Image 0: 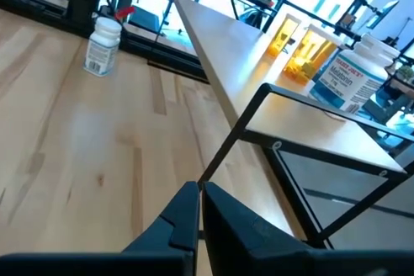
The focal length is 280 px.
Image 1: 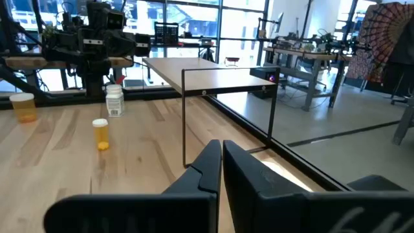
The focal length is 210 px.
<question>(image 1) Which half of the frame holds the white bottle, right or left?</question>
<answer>left</answer>
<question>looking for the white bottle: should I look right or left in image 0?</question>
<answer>left</answer>
